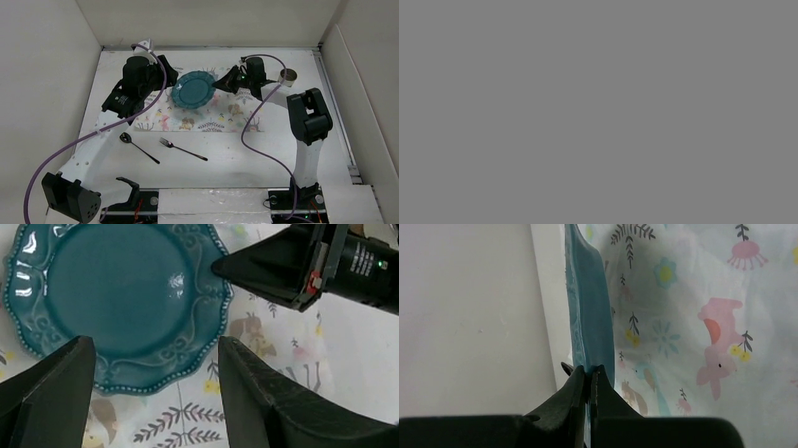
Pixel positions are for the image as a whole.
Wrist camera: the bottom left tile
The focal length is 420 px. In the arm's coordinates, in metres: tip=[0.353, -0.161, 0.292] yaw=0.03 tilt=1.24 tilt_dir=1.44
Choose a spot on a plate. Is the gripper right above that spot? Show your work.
Plate: at (117, 288)
Where the gripper would land: (41, 399)
Error right in the picture ≈ 0.050 m
Error up in the picture ≈ 0.097 m
Picture right, in the arm's axes = (cos(yaw), sin(yaw)) = (cos(0.03), sin(0.03)) = (1.000, 0.030)
Picture up, in the arm's axes = (-sin(yaw), cos(yaw)) = (-0.030, 1.000)
Move = error right × picture right + error up × picture up = 0.050 × (1.000, 0.030) + 0.097 × (-0.030, 1.000) = (0.047, 0.099) m
Goal = tip + move = (0.353, -0.161) + (0.047, 0.099) = (0.400, -0.062) m
Distance to move = √(0.047² + 0.099²) = 0.110 m
Lined up (within 0.02 m)? 0.110 ≥ 0.02, so no
